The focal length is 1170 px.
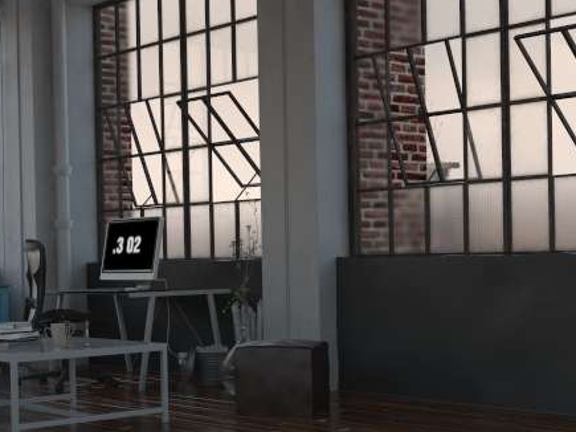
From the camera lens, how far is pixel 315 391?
6.78 metres

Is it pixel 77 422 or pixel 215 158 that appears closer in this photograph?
pixel 77 422

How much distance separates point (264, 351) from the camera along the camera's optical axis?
6.80 metres

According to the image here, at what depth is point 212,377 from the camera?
327 inches

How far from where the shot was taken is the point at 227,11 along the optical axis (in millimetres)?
9104

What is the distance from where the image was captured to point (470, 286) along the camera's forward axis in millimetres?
7194

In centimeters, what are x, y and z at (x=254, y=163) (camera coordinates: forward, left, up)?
(910, 26, 40)

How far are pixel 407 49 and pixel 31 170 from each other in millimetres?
3829

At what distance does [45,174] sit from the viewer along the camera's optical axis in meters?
9.97

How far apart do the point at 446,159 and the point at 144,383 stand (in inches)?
101

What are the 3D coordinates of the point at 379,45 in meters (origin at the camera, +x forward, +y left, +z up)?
(7.96, -0.60, 1.13)

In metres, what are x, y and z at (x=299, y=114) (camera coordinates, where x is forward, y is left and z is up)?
(8.04, -0.07, 0.68)

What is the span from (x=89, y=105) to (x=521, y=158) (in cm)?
450

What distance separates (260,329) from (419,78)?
2.08 meters

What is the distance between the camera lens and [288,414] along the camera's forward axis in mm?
6756

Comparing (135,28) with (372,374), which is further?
(135,28)

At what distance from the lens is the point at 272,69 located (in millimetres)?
8249

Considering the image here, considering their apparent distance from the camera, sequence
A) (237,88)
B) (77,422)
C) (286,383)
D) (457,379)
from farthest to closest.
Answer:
(237,88)
(457,379)
(286,383)
(77,422)

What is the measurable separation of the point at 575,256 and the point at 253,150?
3.04 metres

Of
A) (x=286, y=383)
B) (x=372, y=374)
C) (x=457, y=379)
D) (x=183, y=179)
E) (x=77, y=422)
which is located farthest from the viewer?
(x=183, y=179)

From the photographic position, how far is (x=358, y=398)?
24.8 feet

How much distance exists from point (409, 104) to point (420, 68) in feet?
0.87

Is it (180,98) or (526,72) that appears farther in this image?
(180,98)
